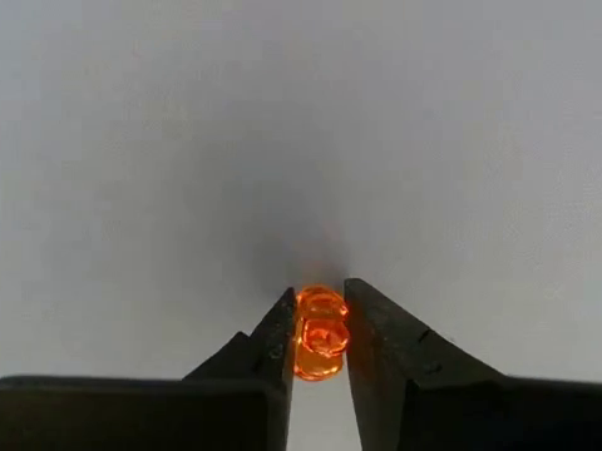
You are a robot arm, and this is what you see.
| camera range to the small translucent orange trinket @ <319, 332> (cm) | 10.0 |
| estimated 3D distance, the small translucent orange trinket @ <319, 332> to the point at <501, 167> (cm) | 6.7 |
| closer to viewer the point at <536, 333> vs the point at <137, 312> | point at <137, 312> |
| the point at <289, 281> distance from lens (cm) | 11.5 |
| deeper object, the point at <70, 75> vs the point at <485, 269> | point at <485, 269> |
